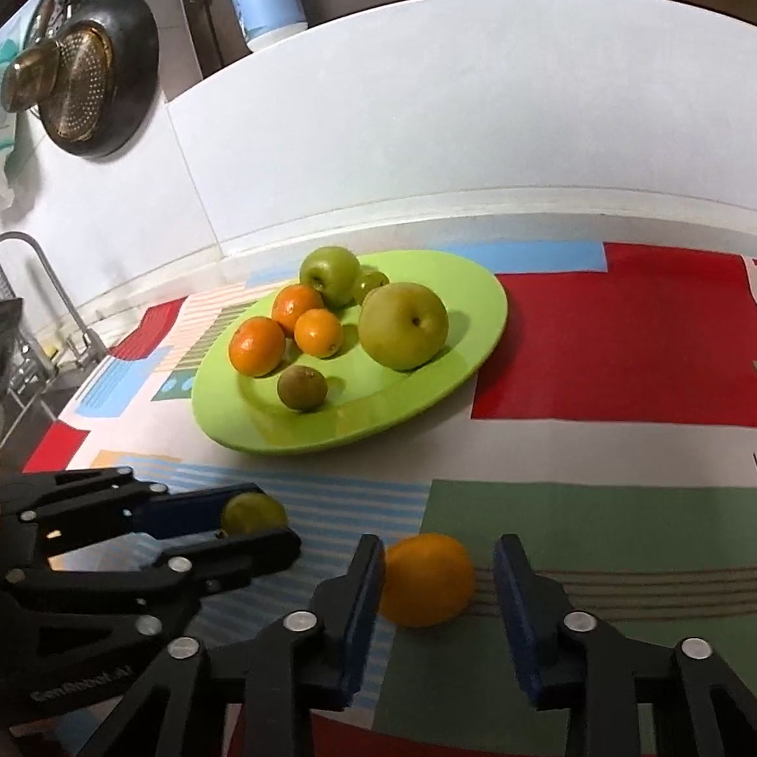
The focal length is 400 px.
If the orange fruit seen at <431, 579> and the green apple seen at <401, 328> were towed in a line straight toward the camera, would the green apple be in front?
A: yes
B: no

B

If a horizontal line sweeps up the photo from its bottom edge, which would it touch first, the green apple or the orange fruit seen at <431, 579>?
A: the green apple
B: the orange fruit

B

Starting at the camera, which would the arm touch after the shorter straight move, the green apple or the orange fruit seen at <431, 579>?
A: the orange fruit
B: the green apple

A

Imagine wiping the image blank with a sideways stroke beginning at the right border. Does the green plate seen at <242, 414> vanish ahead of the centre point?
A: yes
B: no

B

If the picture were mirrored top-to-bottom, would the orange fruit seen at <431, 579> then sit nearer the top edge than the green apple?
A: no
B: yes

B

